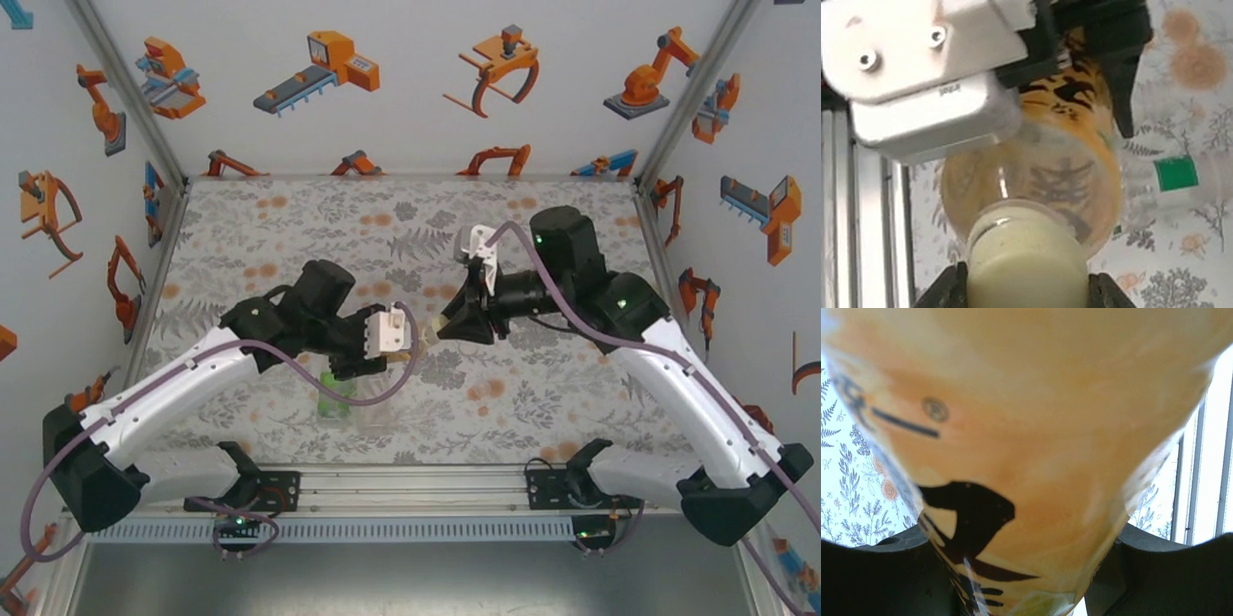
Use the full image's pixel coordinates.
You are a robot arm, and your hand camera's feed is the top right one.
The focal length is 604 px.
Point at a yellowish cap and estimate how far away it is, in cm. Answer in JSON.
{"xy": [1027, 279], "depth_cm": 13.7}
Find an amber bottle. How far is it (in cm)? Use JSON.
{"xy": [1046, 172], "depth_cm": 19.1}
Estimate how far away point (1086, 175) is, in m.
0.193
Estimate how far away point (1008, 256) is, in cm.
13.6
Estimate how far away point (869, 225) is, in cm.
49.8
